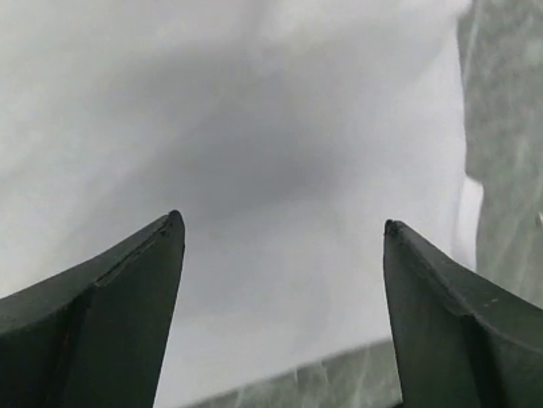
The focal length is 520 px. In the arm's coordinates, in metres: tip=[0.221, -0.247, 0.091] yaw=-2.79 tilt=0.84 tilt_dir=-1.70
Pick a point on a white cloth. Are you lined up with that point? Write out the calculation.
White cloth: at (229, 54)
Going straight down, the gripper lands at: (203, 181)
Error right in the image ≈ 0.011 m
Error up in the image ≈ 0.053 m
Image right, in the arm's axes = (cos(yaw), sin(yaw)) = (cos(-2.79), sin(-2.79)) = (-0.939, -0.344)
Image up, in the arm's axes = (-sin(yaw), cos(yaw)) = (0.344, -0.939)
Move = error right × image right + error up × image up = 0.011 × (-0.939, -0.344) + 0.053 × (0.344, -0.939) = (0.008, -0.054) m
Goal = tip + move = (0.221, -0.247) + (0.008, -0.054) = (0.229, -0.301) m
Length of the move = √(0.008² + (-0.054)²) = 0.055 m
Lined up (within 0.02 m)? 0.055 ≥ 0.02, so no
